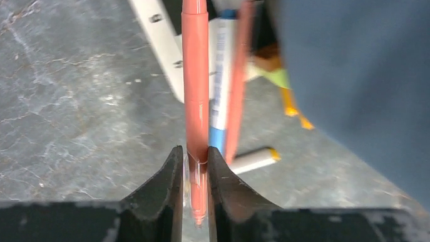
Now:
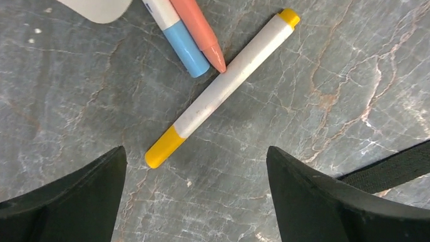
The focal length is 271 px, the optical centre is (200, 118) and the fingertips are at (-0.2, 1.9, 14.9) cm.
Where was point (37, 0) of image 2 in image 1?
[151, 66]
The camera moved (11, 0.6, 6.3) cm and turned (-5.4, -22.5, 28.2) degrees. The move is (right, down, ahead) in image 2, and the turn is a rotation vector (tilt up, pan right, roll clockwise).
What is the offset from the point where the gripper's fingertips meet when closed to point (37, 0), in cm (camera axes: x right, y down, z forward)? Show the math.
Same point in image 1: (151, 66)
Lens distortion: small
Corrected for the turn = (151, 66) rotated by (5.4, 22.5, -28.2) degrees = (229, 44)
Disparity in x = 229 - 37 = 192 px
Pixels from centre = 229 - 200 = 29 px
Depth = (focal length * move right - pixels from centre * move ahead) / disparity = (271 * 11 - 29 * 6.3) / 192 = (2981 - 182.7) / 192 = 2798.3 / 192 = 14.6 cm
Right of the camera = (x - centre x) * depth / focal length = (37 - 200) * 14.6 / 271 = -8.8 cm
Down from the camera = (y - centre y) * depth / focal length = (0 - 118) * 14.6 / 271 = -6.4 cm
Offset = (right, down, depth) - fingertips = (-8.8, -6.4, 14.6) - (-0.2, 1.9, 14.9) = (-8.6, -8.3, -0.3) cm
Would the fingertips close on that exact spot? no
